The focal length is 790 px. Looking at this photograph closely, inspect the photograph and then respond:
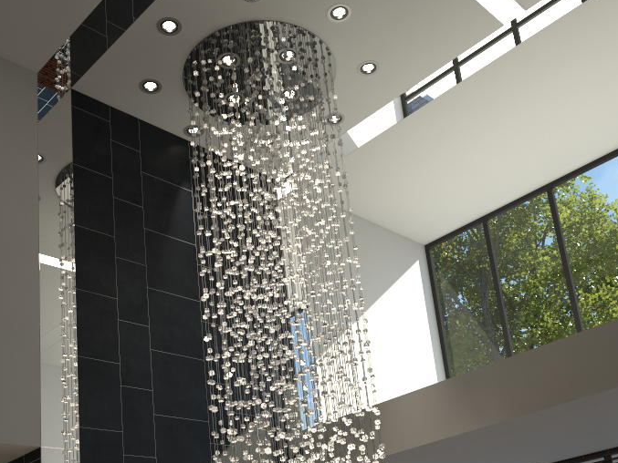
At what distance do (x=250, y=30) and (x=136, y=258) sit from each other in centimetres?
203

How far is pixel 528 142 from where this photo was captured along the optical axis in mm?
8483

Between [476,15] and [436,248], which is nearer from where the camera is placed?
[476,15]

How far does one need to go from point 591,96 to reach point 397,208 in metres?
2.44

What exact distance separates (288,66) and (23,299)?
2.92 m

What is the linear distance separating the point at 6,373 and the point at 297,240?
8.01 ft

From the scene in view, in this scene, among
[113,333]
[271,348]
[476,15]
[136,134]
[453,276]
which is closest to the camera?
[271,348]

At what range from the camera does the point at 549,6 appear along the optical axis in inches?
269

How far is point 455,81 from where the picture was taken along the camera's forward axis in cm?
751

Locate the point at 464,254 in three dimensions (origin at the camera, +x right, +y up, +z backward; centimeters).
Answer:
(191, -29, -982)

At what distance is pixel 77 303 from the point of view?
6.13m

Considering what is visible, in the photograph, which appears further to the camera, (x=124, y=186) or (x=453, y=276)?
(x=453, y=276)

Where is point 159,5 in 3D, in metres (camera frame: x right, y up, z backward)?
(-1.11, 1.64, -6.39)

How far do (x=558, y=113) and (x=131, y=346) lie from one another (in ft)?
15.5

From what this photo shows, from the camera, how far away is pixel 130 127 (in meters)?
7.38

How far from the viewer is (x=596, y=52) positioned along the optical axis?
736 cm

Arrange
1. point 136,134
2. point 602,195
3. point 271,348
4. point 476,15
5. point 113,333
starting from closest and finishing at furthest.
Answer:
point 271,348, point 113,333, point 476,15, point 136,134, point 602,195

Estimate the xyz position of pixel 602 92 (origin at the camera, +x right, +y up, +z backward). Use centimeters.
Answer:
(278, 129, -787)

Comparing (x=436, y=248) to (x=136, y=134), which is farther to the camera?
(x=436, y=248)

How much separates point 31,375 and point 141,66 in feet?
9.06

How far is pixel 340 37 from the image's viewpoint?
6.88 meters

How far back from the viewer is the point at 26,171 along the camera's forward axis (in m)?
6.35

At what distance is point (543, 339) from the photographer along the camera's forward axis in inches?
342
